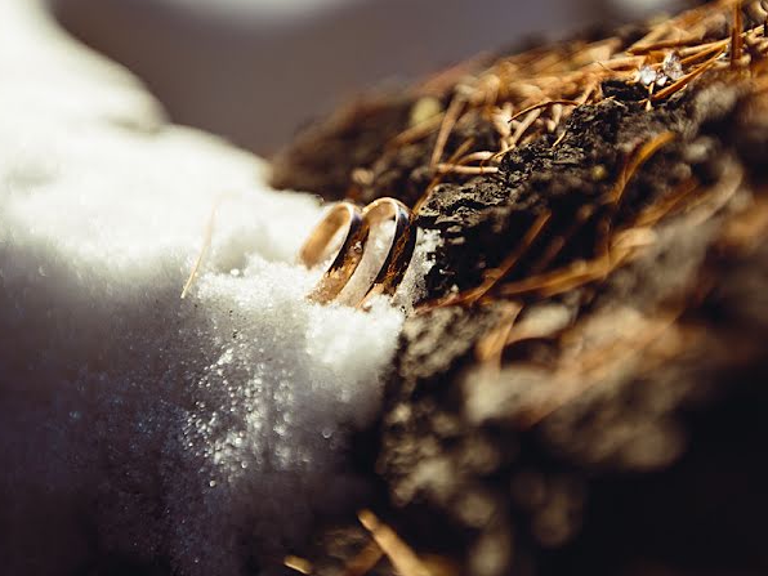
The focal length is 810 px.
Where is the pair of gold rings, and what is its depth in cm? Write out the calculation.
Position in the image: (358, 248)
Edges: (308, 295), (411, 218)
Size in the image = sqrt((411 - 308)^2 + (295 - 218)^2) = 129 px
True size: about 2.0 cm
Distance = focal length * true size / size in the image = 810 * 2.0 / 129 = 12.6 cm
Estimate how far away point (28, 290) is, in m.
0.123
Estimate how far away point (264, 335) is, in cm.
11.5
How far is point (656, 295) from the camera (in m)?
0.087
